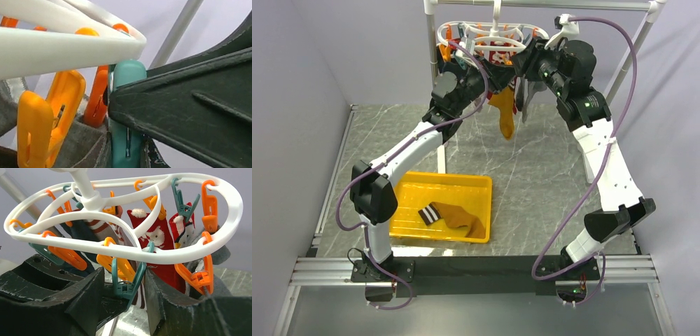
Prompt: Please tell me the depth of the teal clip at pixel x=126, y=160 as seen from the camera. I need it in m.
Response: 0.130 m

Prompt: What is the distance that the fingertips are from the orange clip at pixel x=46, y=124 (m)?
Response: 0.042 m

